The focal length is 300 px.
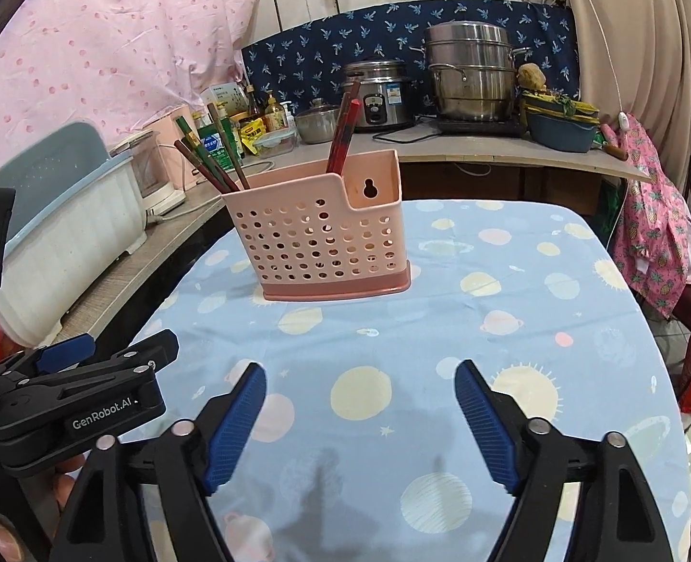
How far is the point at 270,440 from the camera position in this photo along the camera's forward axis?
0.720 feet

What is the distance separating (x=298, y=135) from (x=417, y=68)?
0.561 meters

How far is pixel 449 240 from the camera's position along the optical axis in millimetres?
392

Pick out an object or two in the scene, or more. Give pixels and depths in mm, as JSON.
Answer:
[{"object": "pink perforated utensil holder", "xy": [322, 236], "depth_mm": 300}, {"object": "blue planet-print tablecloth", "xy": [503, 304], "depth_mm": 280}]

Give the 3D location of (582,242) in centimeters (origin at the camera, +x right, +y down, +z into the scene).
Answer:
(34.5, -6.0, 33.1)

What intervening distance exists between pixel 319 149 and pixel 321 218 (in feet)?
2.196

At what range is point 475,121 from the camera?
2.396 ft

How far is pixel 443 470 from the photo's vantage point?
0.564 ft

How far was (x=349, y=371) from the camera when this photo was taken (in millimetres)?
261

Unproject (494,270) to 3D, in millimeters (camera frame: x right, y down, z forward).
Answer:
(177, -13, 324)

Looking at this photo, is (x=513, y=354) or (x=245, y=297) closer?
(x=513, y=354)

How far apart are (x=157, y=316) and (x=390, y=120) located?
0.880 meters

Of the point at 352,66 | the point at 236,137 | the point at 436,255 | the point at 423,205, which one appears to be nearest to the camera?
the point at 436,255

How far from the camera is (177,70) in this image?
76.0 cm

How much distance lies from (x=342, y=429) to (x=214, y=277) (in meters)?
0.335

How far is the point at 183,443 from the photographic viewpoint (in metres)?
0.063

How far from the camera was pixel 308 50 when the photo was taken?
99.4 centimetres

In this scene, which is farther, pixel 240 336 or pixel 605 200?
pixel 605 200
